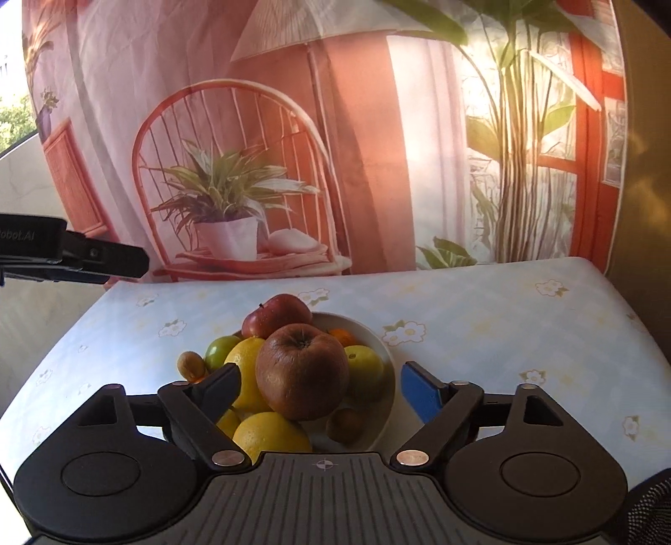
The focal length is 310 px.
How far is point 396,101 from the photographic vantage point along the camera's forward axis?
0.362 meters

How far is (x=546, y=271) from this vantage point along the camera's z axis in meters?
0.339

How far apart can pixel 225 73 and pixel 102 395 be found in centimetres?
47.2

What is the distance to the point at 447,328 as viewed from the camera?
0.301 m

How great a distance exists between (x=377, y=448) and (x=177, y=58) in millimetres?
582

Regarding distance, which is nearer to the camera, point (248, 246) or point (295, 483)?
point (295, 483)

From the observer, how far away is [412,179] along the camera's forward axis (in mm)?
430

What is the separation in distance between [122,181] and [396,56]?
56.0cm

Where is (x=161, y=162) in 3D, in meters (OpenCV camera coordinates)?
(-0.294, -0.240, 0.484)

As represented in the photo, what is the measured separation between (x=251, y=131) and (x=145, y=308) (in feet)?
1.096

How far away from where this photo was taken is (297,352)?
190mm

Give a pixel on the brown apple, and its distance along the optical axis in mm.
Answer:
(302, 371), 184 mm

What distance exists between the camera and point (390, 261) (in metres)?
0.529

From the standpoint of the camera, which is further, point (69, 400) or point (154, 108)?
point (154, 108)

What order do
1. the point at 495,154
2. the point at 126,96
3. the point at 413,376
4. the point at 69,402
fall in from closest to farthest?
1. the point at 413,376
2. the point at 69,402
3. the point at 495,154
4. the point at 126,96

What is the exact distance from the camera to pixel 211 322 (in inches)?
15.63

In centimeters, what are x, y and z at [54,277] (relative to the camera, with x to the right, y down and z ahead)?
(-19.7, -1.2, 16.8)

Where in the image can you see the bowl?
(380, 348)

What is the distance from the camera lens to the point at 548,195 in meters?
0.369
